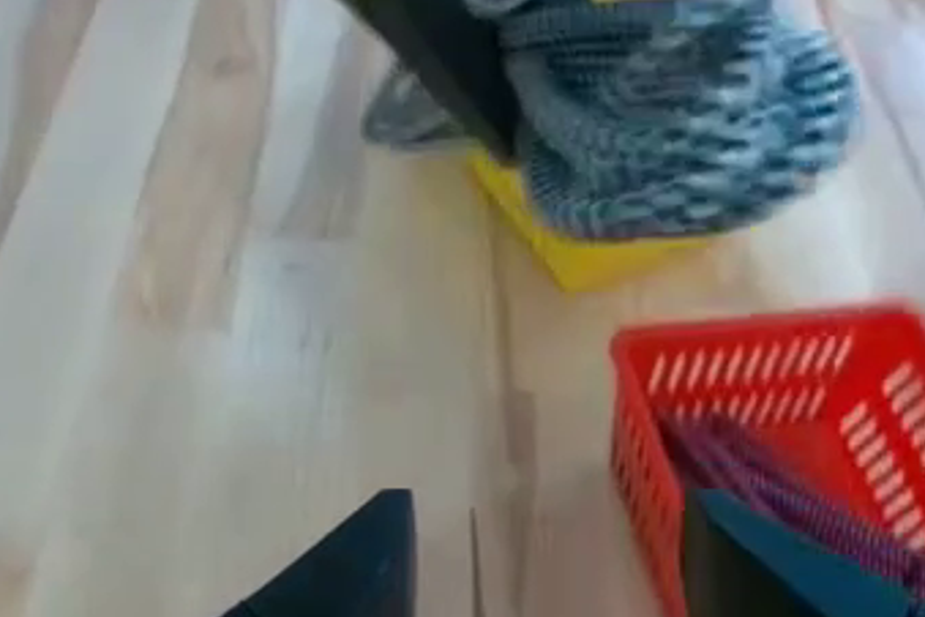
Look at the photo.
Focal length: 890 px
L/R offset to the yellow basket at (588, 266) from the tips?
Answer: right 2.9 centimetres
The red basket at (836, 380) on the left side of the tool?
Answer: no
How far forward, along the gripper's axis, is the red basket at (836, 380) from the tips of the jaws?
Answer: 19.5 centimetres
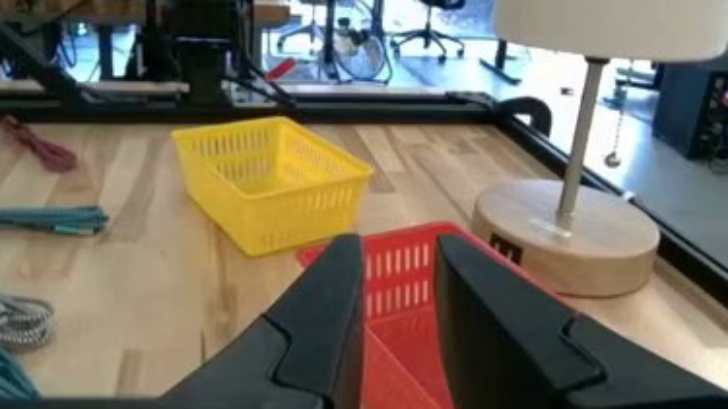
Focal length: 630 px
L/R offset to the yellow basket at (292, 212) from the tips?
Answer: left 5.6 centimetres
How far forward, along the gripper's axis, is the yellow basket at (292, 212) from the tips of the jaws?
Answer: 33.1 centimetres
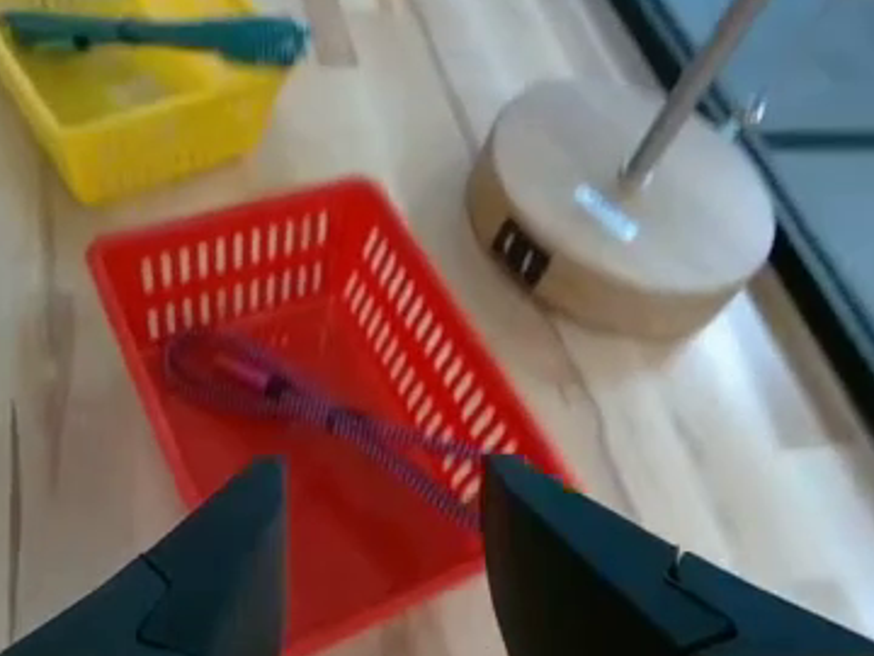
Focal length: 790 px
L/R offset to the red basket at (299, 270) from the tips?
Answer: left 2.2 centimetres
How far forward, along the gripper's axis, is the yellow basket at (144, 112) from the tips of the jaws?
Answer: 22.7 centimetres
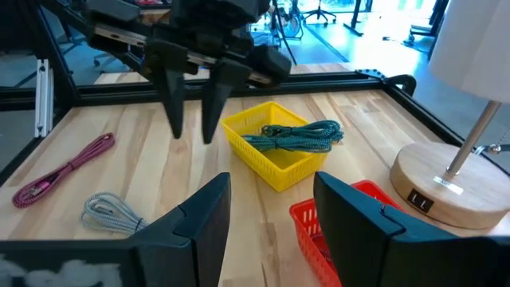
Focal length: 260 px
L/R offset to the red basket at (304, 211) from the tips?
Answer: right 4.4 centimetres
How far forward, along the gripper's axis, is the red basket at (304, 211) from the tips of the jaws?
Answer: 14.1 centimetres
